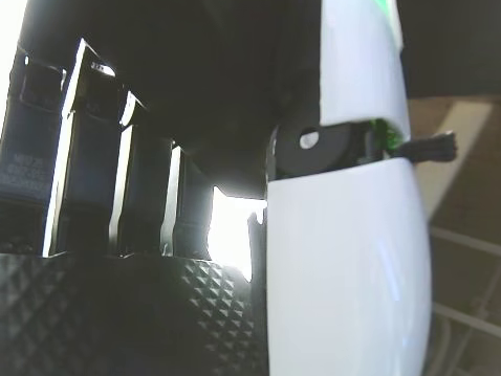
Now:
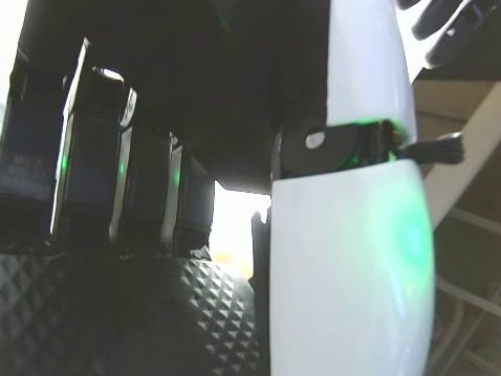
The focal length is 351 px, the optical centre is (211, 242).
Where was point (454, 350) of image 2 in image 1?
[446, 371]
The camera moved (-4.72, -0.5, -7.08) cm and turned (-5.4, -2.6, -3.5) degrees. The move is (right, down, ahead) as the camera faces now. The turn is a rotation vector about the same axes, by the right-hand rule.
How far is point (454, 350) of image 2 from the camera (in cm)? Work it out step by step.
In image 1: (446, 371)
Lens distortion: too large to triangulate
Depth by eye ~ 221.0 cm
